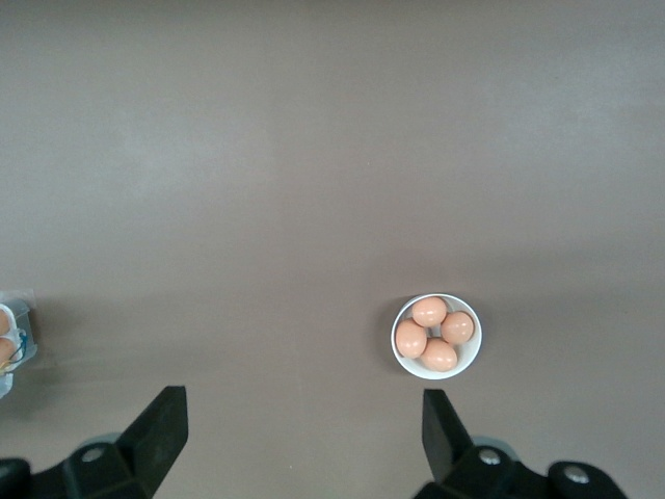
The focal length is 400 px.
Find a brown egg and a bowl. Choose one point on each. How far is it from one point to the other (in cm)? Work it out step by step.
Brown egg: at (458, 324), depth ≈ 52.8 cm
Bowl: at (468, 350), depth ≈ 54.1 cm
Gap across the image ≈ 4.1 cm
Depth gap = 54.1 - 52.8 = 1.3 cm
Straight-line distance = sqrt(gap across the image^2 + depth gap^2) = sqrt(4.1^2 + 1.3^2) = 4.3 cm
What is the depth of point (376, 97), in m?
0.528
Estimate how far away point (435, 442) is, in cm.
12.8
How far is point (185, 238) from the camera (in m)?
0.565
